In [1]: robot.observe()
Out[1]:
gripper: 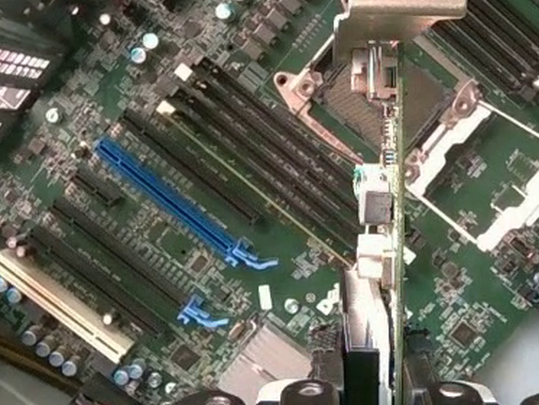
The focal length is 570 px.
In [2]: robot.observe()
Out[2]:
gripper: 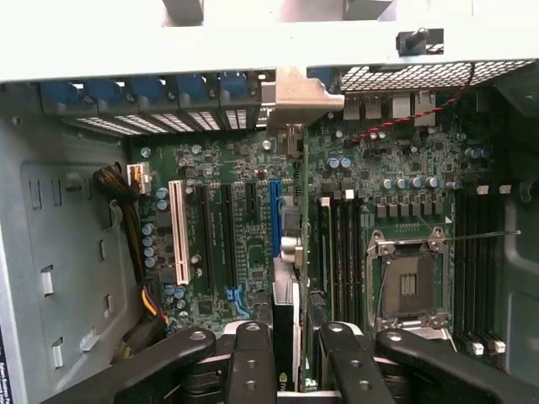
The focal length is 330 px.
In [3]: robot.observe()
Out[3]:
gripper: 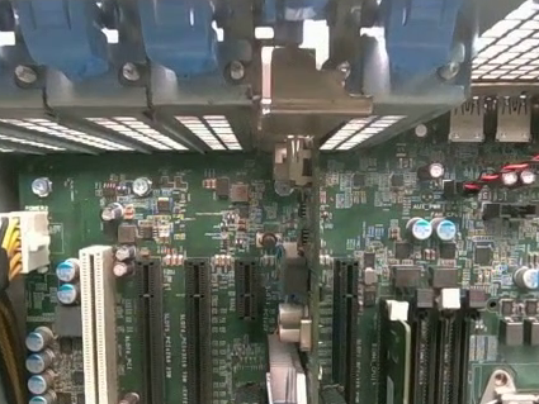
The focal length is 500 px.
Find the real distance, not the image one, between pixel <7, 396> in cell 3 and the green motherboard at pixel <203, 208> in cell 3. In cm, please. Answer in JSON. {"result_cm": 11.4}
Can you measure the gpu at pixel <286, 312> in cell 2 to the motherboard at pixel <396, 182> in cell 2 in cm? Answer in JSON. {"result_cm": 19.2}
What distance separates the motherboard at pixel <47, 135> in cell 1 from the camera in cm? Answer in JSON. {"result_cm": 32.0}
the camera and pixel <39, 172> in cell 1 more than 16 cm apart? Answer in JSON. {"result": true}
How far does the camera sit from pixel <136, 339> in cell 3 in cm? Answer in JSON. {"result_cm": 20.6}
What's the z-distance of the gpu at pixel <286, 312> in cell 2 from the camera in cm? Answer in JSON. {"result_cm": 13.1}
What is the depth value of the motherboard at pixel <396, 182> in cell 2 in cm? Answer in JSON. {"result_cm": 28.1}
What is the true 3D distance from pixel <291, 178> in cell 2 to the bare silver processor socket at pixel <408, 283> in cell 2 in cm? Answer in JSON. {"result_cm": 14.3}
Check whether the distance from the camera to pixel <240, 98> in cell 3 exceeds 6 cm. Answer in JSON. {"result": true}
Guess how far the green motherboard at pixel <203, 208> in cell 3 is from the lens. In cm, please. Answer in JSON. {"result_cm": 20.7}
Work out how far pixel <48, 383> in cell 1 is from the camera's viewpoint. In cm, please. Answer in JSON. {"result_cm": 33.1}
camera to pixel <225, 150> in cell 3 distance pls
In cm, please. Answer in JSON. {"result_cm": 19.6}
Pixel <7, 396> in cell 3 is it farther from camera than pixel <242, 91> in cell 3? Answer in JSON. {"result": true}
